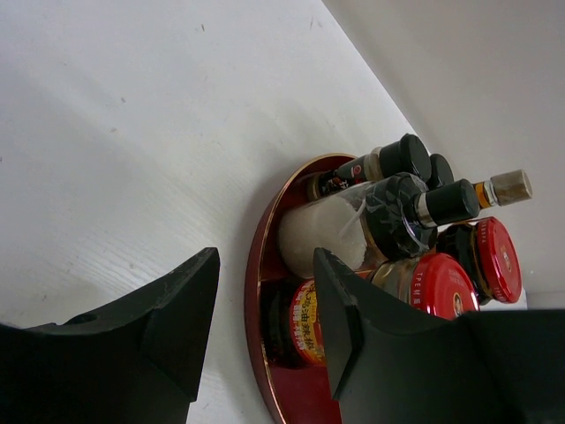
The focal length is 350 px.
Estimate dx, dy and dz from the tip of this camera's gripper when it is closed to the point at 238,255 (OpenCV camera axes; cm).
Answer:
(-2.3, 1.3, 11.1)

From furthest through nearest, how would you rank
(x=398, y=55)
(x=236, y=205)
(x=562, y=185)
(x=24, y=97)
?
(x=562, y=185)
(x=398, y=55)
(x=236, y=205)
(x=24, y=97)

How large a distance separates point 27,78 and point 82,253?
0.104m

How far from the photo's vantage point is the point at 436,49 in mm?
483

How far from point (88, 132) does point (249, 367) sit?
7.38 inches

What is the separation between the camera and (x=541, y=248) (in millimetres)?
709

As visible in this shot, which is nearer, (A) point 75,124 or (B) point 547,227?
(A) point 75,124

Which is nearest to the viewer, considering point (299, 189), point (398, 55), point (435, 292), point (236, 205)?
point (435, 292)

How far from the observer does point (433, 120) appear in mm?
571

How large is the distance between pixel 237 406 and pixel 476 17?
51.8cm

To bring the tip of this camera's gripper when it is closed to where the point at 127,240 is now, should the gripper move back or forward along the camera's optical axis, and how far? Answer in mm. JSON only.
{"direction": "forward", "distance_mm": 57}

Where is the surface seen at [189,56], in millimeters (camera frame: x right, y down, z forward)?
(-70, -130, 276)

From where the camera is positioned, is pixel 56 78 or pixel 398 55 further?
pixel 398 55

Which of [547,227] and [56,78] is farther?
[547,227]

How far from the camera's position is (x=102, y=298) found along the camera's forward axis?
19.0cm

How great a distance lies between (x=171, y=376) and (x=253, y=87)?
11.14 inches

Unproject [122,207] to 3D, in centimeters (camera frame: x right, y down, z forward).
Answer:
(-9.4, -0.6, 21.0)

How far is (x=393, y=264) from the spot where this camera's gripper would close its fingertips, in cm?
8.0

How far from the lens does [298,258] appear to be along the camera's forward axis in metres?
0.272

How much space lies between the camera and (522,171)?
0.304 m

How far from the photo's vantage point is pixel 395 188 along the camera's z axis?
21.9cm

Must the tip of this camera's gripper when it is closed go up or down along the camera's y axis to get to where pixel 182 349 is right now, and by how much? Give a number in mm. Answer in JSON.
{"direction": "down", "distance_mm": 20}

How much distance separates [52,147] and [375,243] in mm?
201

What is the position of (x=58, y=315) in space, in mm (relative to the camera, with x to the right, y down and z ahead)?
(-111, 50, 174)

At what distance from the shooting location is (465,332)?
37 mm

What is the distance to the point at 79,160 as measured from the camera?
0.655 feet

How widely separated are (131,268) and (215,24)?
229mm
